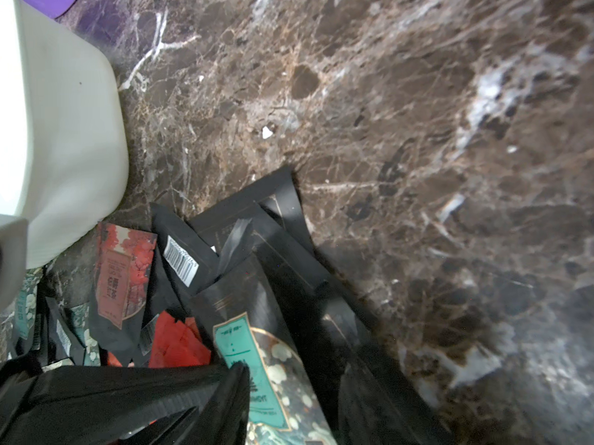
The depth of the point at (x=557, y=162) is 0.083 m.
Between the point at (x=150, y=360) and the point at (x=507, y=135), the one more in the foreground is the point at (x=507, y=135).
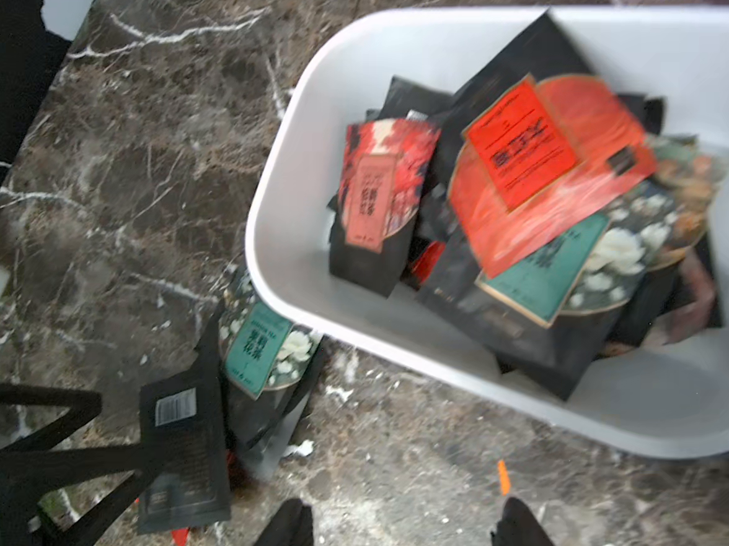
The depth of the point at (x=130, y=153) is 0.409 m.
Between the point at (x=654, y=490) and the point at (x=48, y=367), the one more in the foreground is the point at (x=654, y=490).
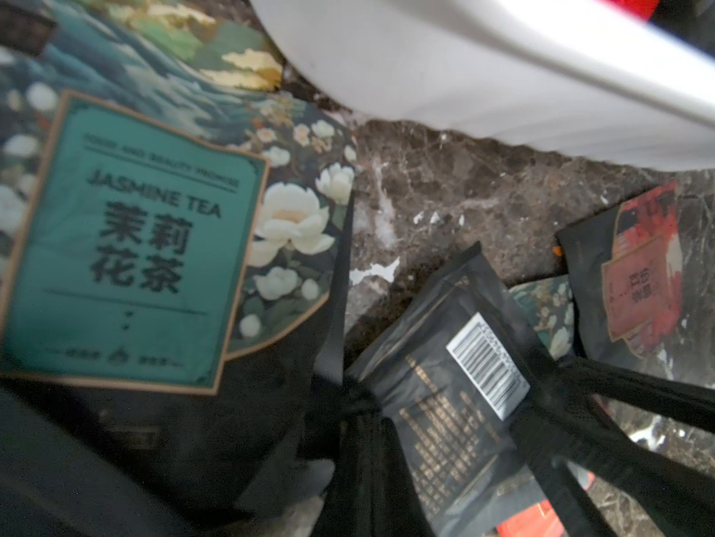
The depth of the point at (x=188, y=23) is 0.074 m.
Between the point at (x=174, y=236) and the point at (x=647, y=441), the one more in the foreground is the point at (x=174, y=236).
